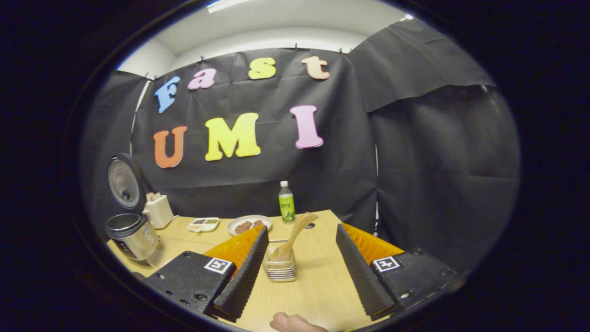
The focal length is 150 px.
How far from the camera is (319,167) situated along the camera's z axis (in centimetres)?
87.2

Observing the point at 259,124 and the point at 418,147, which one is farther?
the point at 259,124

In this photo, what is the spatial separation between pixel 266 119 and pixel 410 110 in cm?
85.3

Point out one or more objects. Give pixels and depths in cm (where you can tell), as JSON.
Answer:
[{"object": "chopstick holder", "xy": [280, 267], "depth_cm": 25.8}, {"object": "bottle", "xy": [286, 203], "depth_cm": 61.9}, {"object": "wooden spoon", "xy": [291, 239]}]

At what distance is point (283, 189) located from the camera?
63.4cm

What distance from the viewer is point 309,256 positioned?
36.9 cm

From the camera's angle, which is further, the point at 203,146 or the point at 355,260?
the point at 203,146

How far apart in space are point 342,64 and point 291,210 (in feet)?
4.064

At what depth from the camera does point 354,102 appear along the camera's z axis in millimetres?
863

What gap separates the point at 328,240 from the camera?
444 mm

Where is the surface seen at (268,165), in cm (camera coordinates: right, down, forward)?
(-16.2, -2.4, 84.6)

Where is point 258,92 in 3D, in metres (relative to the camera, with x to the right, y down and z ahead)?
(-0.258, -0.578, 0.849)

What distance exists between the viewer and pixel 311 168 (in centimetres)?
87.0

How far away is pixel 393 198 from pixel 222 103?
1297 mm

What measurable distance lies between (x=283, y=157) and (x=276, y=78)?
0.656m

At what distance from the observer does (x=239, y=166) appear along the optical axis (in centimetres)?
83.8

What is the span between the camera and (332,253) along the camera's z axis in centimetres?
36.6
